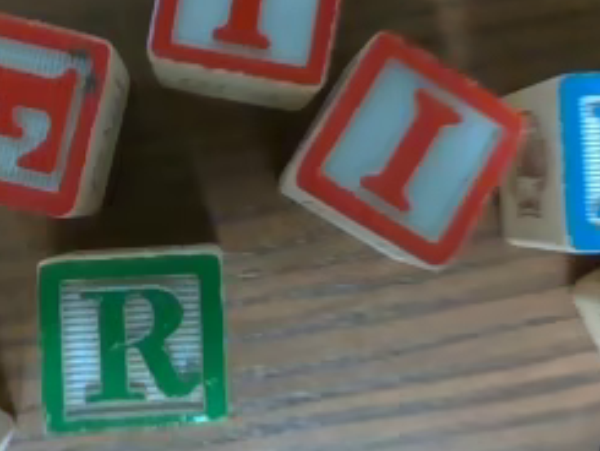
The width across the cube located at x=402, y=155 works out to 31 mm.
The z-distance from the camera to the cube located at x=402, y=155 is 131 mm.
